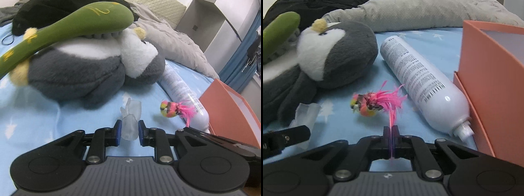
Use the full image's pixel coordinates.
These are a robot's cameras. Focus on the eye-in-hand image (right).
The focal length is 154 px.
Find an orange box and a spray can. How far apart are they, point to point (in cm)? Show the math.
Orange box: pixel (500, 80), depth ≈ 11.3 cm
Spray can: pixel (419, 80), depth ≈ 19.6 cm
Difference across the image ≈ 6.3 cm
Depth difference = 19.6 - 11.3 = 8.3 cm
Total distance = sqrt(difference across the image^2 + depth difference^2) = sqrt(6.3^2 + 8.3^2) = 10.4 cm
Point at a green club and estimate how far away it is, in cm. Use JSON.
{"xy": [264, 48], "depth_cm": 17.4}
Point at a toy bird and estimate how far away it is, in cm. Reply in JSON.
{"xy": [369, 104], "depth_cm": 15.9}
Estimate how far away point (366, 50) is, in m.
0.233
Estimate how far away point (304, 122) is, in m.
0.176
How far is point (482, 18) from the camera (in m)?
0.402
